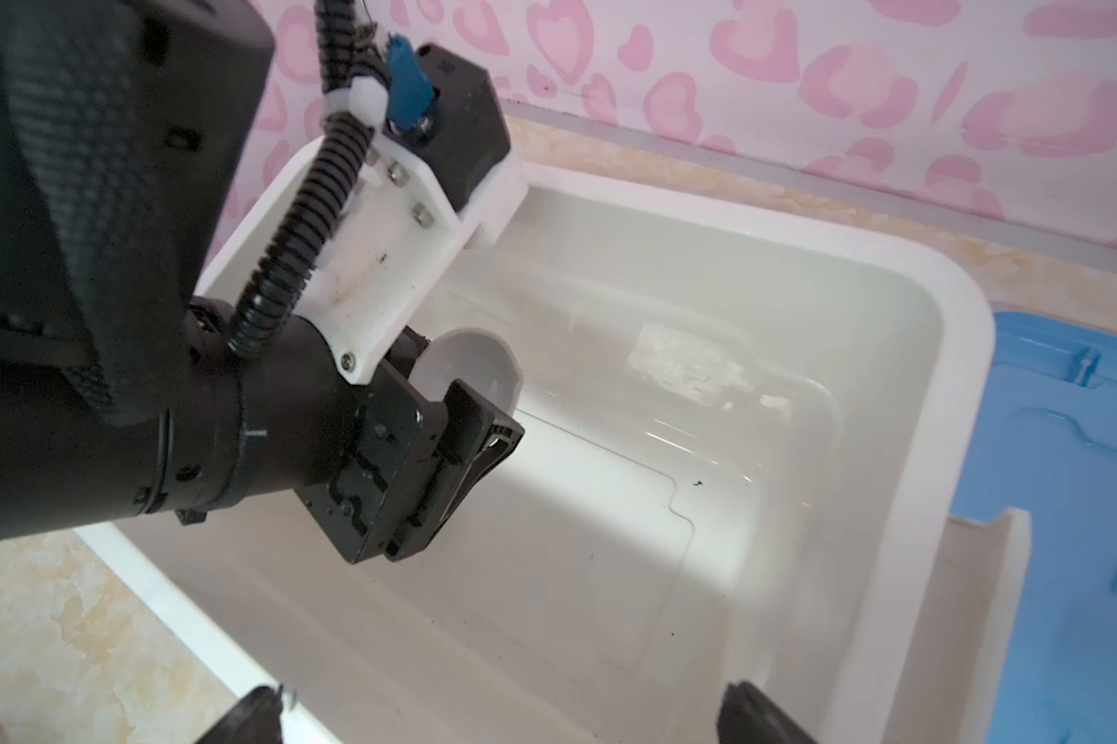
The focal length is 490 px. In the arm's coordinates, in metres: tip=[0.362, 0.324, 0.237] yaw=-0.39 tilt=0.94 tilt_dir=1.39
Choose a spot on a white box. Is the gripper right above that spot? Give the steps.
White box: pixel (844, 247)
Going straight down, the gripper lands at: (595, 690)
Error right in the image ≈ 0.114 m
Error up in the image ≈ 0.133 m
Image right, in the arm's axes = (cos(yaw), sin(yaw)) = (cos(-0.39), sin(-0.39)) = (0.925, -0.380)
Image up, in the arm's axes = (-sin(yaw), cos(yaw)) = (0.380, 0.925)
Move = error right × image right + error up × image up = 0.114 × (0.925, -0.380) + 0.133 × (0.380, 0.925) = (0.156, 0.080) m
Target = tip + move = (0.362, 0.324) + (0.156, 0.080) = (0.518, 0.404) m
Length of the move = √(0.156² + 0.080²) = 0.175 m
Lined up (within 0.02 m)? 0.175 ≥ 0.02, so no
